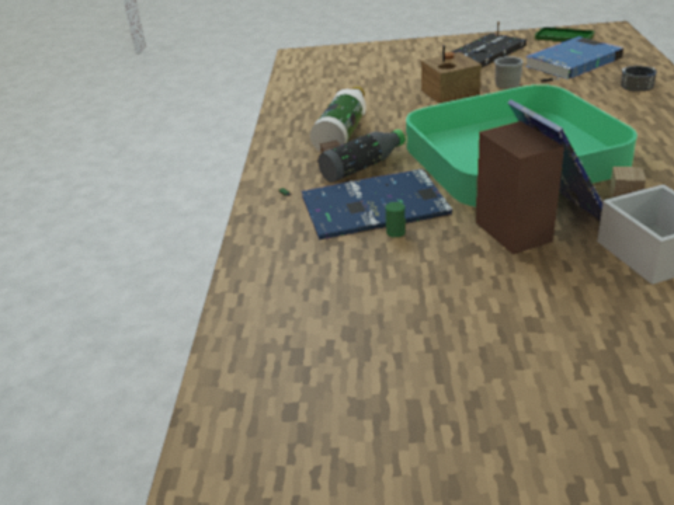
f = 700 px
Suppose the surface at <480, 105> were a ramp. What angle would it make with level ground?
90 deg.
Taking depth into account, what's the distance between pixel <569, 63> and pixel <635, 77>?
153 millimeters.
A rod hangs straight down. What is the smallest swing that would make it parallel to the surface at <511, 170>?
0 deg.
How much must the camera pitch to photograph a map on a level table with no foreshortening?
56 deg.
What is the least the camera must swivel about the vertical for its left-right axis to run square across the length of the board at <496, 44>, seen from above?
49 deg.
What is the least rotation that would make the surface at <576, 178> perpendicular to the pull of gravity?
59 deg.
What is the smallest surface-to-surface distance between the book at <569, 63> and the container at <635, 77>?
89 millimeters.
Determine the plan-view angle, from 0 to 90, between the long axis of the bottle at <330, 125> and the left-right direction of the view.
74 deg.
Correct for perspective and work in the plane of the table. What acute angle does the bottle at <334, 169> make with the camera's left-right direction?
37 deg.
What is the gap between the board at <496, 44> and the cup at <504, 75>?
84 millimeters.
